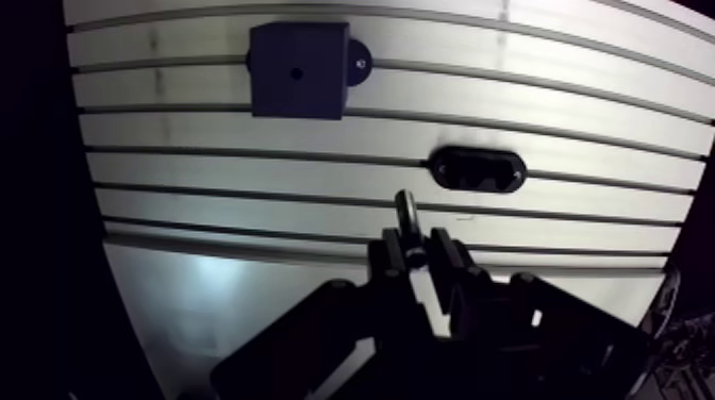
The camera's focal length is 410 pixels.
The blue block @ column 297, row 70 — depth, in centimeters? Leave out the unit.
31.2
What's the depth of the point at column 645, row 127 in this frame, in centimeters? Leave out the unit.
36.5
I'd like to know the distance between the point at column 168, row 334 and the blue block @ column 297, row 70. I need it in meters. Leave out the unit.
0.462
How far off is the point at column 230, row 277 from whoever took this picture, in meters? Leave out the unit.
0.494
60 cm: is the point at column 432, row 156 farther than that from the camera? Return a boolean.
False
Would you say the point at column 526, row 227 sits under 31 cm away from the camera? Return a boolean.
False
